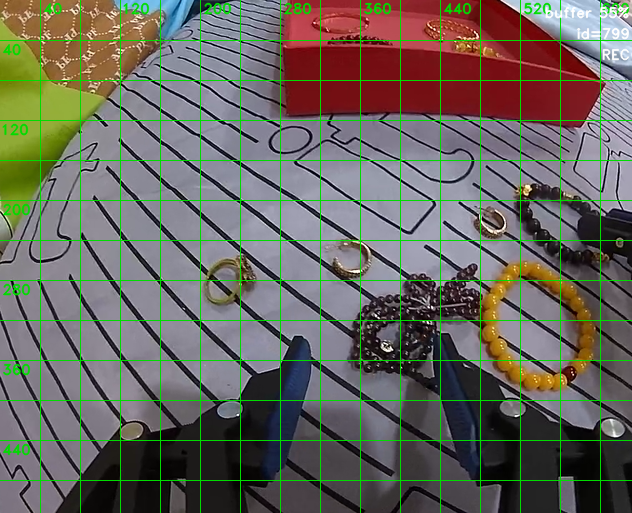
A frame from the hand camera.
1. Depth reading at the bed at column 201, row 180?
Approximately 18.1 cm.
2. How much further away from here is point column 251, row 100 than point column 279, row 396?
Point column 251, row 100 is 13.6 cm farther back.
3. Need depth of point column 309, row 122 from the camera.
Looks like 20.6 cm.
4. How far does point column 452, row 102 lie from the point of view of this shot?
20.2 cm.
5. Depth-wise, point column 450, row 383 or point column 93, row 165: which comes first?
Point column 450, row 383 is closer.
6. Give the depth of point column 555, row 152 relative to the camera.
It's roughly 19.6 cm from the lens.
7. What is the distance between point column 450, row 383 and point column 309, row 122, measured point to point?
17.3 cm
